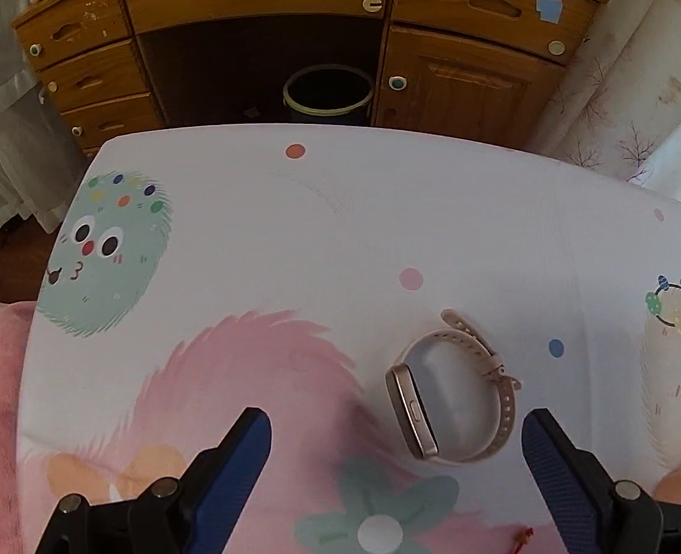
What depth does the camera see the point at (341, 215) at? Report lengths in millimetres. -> 211 mm
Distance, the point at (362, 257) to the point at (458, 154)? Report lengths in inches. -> 4.2 in
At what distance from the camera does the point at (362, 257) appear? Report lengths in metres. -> 0.200 m
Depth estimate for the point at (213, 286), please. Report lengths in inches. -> 7.6 in
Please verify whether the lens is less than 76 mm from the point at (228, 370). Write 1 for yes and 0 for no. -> 0
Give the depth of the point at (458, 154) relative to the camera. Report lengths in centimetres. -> 23.4 cm
